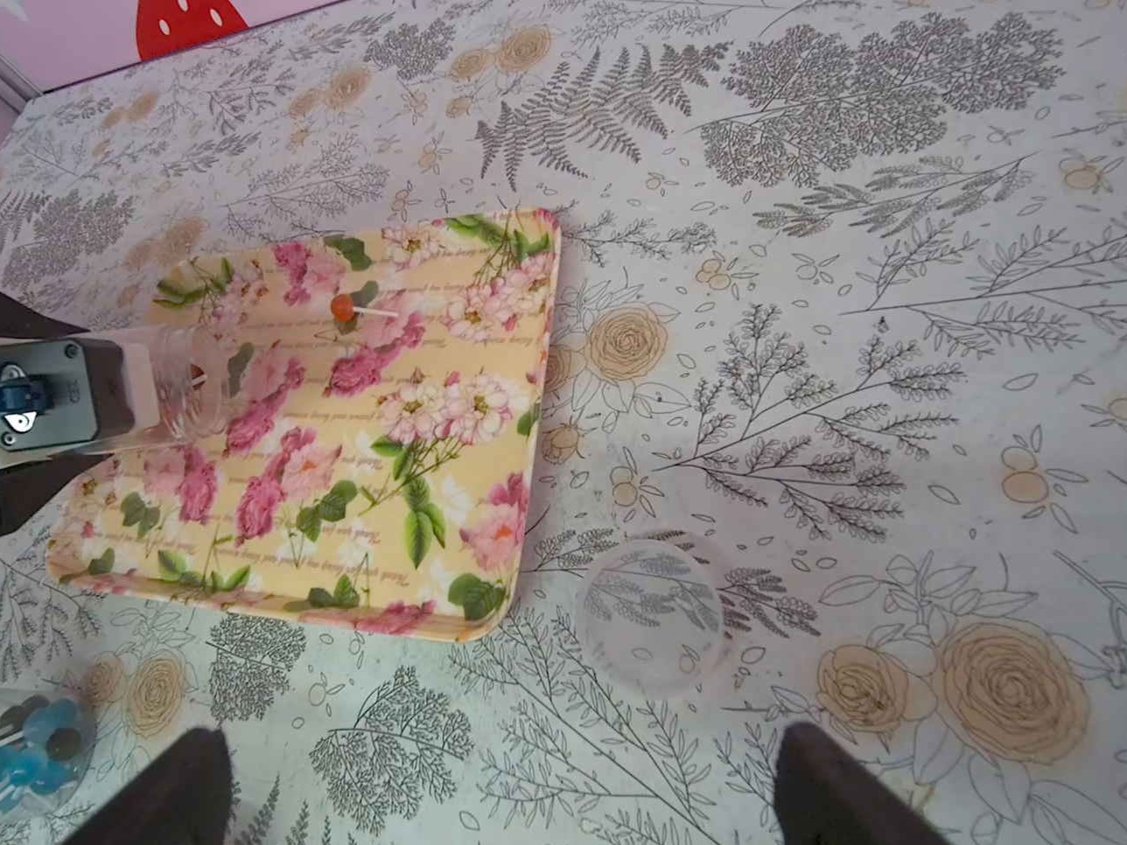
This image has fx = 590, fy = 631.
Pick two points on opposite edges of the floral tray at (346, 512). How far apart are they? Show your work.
Real size ≈ 22.1 cm
Opposite edges: (277, 617), (325, 238)
Size in the image = √((325 - 277)² + (617 - 238)²) = 382 px
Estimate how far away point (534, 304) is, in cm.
31.3
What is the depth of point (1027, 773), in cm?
18.0
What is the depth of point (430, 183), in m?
0.386
